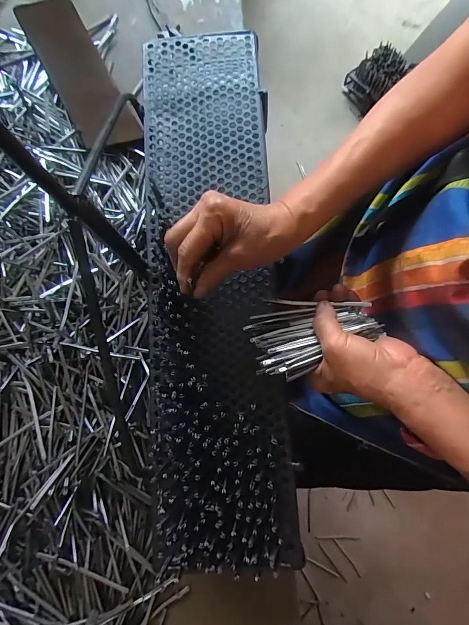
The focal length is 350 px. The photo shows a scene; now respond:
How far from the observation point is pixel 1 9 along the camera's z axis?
566mm

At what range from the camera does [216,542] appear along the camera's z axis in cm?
30.8

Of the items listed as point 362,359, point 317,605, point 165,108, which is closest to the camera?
point 362,359

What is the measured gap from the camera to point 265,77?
110.6 cm

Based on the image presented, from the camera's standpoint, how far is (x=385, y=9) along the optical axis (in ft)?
3.71

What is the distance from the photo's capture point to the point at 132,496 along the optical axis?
1.328 feet

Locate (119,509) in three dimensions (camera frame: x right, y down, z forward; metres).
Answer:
(-0.134, 0.229, 0.413)

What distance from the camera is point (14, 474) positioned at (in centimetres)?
39.1

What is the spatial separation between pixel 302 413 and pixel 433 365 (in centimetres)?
22.5

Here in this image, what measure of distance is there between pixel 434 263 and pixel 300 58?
1.11 metres

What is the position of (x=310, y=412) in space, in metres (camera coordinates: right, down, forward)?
(0.103, 0.135, 0.478)

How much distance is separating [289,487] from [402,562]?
78.0 centimetres

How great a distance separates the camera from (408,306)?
0.33 meters

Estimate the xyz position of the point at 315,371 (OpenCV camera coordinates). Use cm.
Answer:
(7.7, 5.5, 33.5)

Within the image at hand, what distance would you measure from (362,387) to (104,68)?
57.2 cm

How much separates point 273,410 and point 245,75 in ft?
1.31

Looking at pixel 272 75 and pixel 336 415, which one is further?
pixel 272 75

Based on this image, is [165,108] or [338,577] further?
[338,577]

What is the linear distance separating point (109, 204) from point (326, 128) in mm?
846

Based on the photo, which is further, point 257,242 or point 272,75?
point 272,75

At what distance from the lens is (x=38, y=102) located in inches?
20.07

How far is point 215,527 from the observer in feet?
1.01

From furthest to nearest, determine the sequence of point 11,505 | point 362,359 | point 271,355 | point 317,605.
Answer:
1. point 317,605
2. point 11,505
3. point 271,355
4. point 362,359
